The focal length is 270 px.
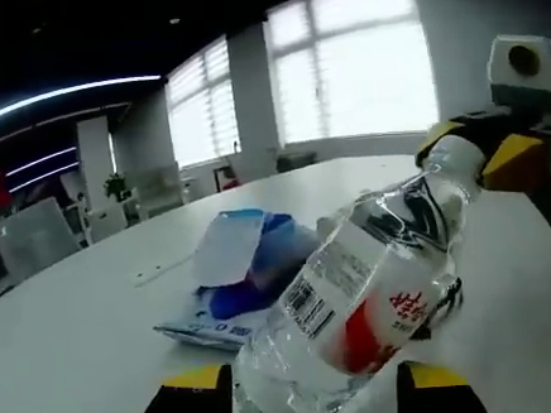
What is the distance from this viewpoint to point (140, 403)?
0.482 ft

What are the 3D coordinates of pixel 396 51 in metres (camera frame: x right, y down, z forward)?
(1.032, -1.508, 2.020)

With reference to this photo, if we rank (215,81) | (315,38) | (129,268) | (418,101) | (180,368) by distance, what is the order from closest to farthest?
(180,368), (129,268), (418,101), (315,38), (215,81)

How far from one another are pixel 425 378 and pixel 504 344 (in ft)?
0.413

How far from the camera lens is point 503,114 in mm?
134

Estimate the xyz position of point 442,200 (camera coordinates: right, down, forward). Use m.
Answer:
(0.061, -0.004, 0.085)

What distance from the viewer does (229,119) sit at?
11.766ft

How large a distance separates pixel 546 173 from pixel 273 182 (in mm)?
1138

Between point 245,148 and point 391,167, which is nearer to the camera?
point 391,167

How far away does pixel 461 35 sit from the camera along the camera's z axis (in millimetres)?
1542

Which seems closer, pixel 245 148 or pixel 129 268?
pixel 129 268

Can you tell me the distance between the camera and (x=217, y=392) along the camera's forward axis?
8.0cm

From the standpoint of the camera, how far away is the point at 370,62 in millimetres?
2219

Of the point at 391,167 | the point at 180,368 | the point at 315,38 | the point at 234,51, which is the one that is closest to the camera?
the point at 180,368

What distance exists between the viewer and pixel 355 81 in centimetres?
238.3

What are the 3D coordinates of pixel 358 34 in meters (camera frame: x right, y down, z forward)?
(0.726, -1.766, 2.203)

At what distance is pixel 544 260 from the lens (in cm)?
19.1

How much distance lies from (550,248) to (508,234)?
0.075 metres

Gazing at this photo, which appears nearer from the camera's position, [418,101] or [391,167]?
[391,167]

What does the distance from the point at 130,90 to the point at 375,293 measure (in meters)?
6.054

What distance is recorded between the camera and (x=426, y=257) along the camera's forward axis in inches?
3.00

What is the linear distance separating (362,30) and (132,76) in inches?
135.23

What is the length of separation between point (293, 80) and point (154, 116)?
3239 millimetres
